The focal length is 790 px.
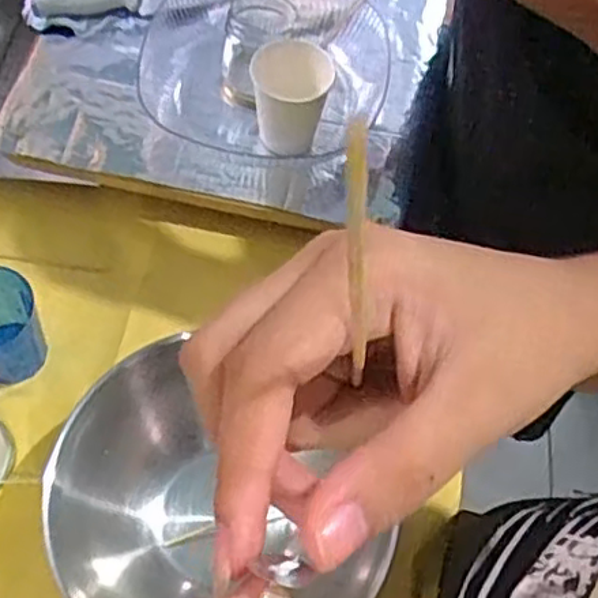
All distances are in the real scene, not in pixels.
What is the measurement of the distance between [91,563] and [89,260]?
0.279 m

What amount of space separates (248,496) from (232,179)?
1.894 feet

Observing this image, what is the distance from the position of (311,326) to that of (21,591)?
20.05 inches

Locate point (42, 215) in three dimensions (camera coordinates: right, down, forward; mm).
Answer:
(-245, -80, 747)

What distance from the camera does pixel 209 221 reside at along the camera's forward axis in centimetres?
73.7

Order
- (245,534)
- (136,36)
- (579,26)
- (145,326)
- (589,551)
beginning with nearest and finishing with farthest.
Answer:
(245,534)
(589,551)
(579,26)
(145,326)
(136,36)

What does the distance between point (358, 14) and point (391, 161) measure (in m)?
0.164

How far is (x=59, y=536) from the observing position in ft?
1.812

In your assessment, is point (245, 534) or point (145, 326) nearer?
point (245, 534)

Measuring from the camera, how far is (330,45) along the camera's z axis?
784 millimetres

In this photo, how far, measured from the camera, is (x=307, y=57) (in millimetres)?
687

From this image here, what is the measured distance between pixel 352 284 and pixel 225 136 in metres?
0.612

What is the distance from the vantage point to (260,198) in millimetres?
717

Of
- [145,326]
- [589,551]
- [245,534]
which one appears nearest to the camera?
[245,534]

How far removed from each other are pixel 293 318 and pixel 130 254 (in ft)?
1.861

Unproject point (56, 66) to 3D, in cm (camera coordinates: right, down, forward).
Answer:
(-24.4, -23.5, 78.1)

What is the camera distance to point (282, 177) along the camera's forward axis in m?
0.721

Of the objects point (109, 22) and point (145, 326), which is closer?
point (145, 326)

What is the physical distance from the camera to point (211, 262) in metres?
0.735

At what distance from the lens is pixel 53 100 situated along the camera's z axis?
0.760m

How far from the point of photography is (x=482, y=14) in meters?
0.631

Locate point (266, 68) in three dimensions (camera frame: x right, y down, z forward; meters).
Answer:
(-0.029, -0.206, 0.692)

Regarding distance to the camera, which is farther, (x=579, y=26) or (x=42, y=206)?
(x=42, y=206)
